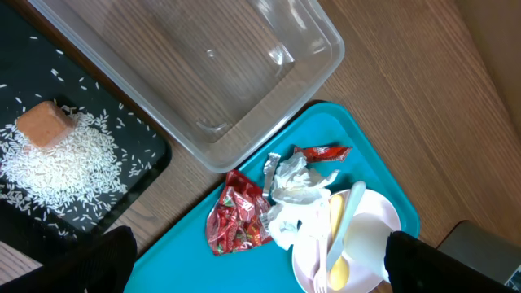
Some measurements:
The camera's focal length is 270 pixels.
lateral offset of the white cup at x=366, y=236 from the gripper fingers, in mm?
Right: 149 mm
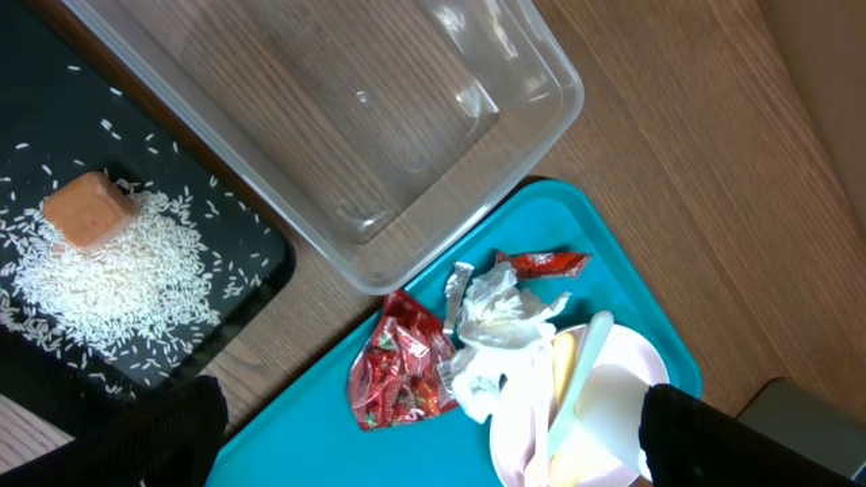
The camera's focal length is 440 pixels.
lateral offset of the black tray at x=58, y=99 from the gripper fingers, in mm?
Left: 240 mm
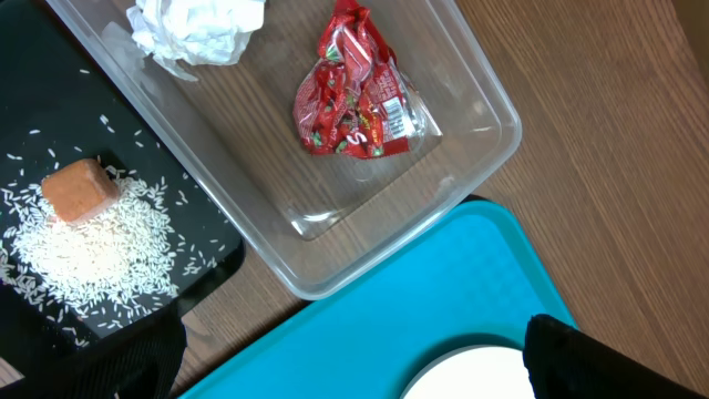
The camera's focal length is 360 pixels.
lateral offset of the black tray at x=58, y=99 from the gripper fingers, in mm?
Left: 227 mm
